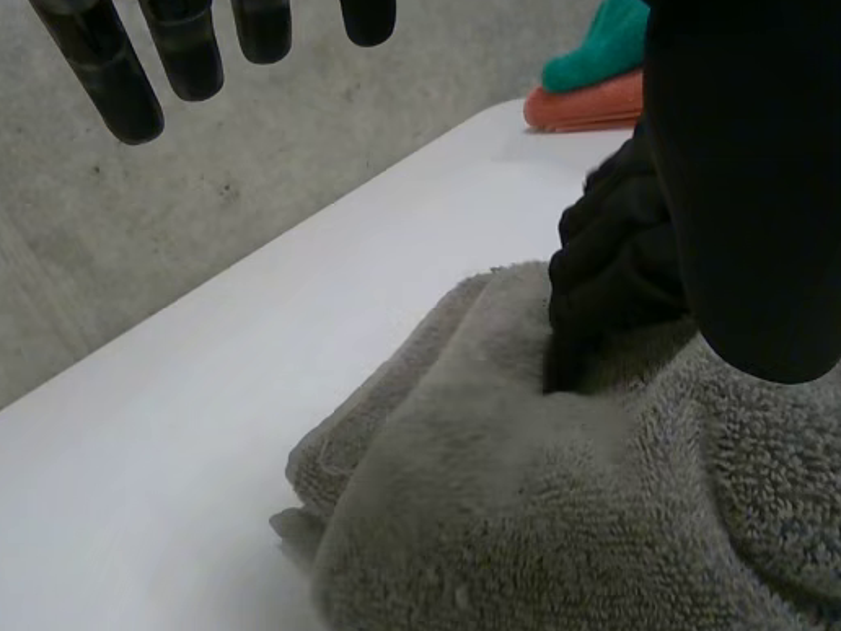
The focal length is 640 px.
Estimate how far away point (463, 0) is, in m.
0.896
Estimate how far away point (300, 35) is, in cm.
74.0
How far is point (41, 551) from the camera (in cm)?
34.6
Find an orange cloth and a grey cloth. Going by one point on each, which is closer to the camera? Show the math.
Orange cloth: at (612, 103), depth ≈ 58.5 cm
Grey cloth: at (510, 525), depth ≈ 17.2 cm
Comparison: 17.2 < 58.5
Closer to the camera: grey cloth
